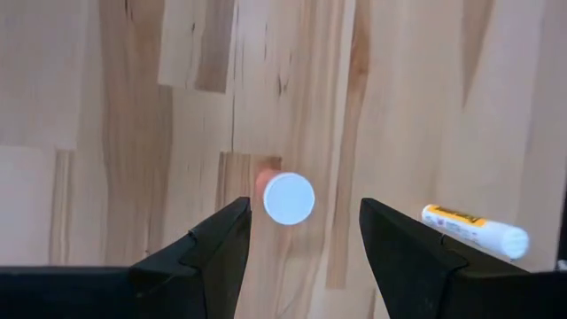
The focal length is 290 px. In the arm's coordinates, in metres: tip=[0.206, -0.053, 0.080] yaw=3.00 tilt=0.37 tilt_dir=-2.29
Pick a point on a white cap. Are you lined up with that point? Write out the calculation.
White cap: pixel (288, 198)
Spot straight below the gripper: (281, 189)
Offset right in the picture ~ 0.005 m
Offset up in the picture ~ -0.005 m
Picture right, in the arm's axes = (cos(yaw), sin(yaw)) = (cos(3.00), sin(3.00)) = (-0.990, 0.141)
Picture up, in the arm's axes = (-sin(yaw), cos(yaw)) = (-0.141, -0.990)
Move = offset right * picture right + offset up * picture up = 0.005 * (-0.990, 0.141) + (-0.005) * (-0.141, -0.990) = (-0.004, 0.006) m
New position = tip + move = (0.206, -0.053) + (-0.004, 0.006) = (0.202, -0.047) m
Length of the move = sqrt((-0.004)**2 + 0.006**2) = 0.007 m
Lined up (within 0.02 m)? 0.007 < 0.02, so yes
